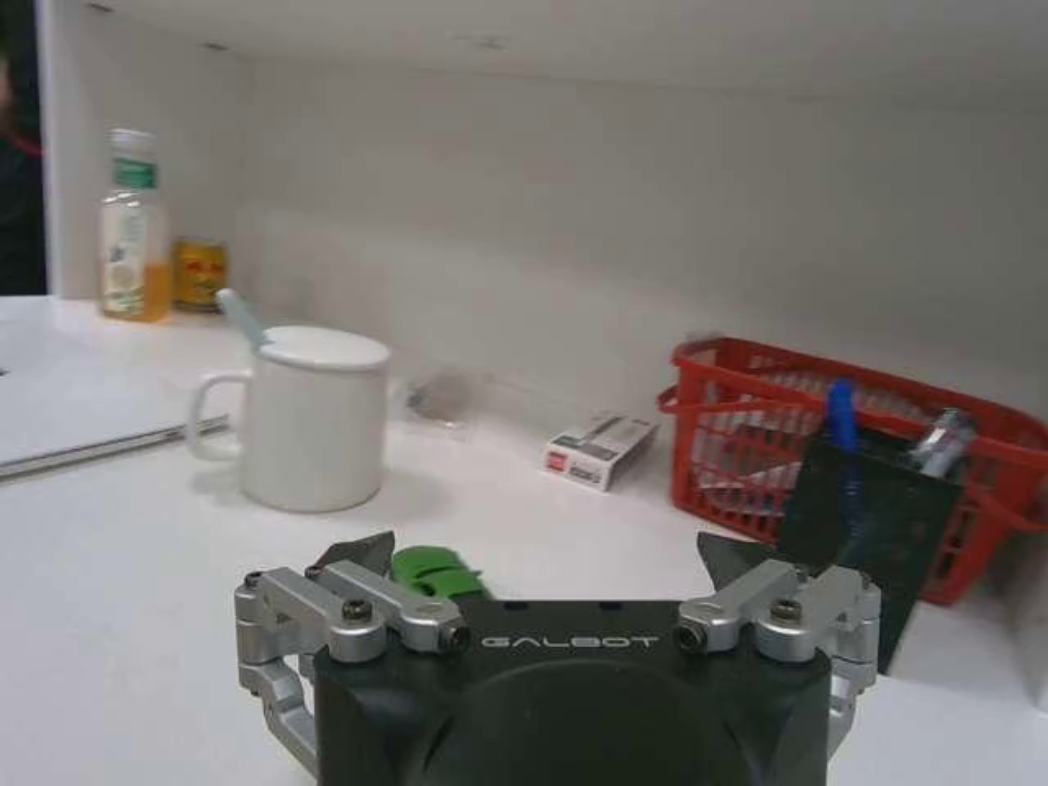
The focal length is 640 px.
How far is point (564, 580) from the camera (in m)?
0.36
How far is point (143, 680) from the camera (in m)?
0.24
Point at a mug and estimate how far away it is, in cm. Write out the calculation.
Pixel: (308, 418)
Edge pixels: (280, 508), (292, 327)
Span in the image = √((292 - 280)² + (508 - 327)²) = 181 px
Physical span ≈ 11.2 cm
Distance = focal length · physical span / span in the image = 640 · 11.2 / 181 = 39.6 cm
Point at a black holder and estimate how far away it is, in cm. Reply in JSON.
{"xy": [867, 516], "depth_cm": 32.2}
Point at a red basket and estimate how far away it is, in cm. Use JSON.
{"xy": [770, 460], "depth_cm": 43.4}
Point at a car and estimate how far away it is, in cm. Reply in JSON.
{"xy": [434, 573], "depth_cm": 31.3}
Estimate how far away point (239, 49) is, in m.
0.81
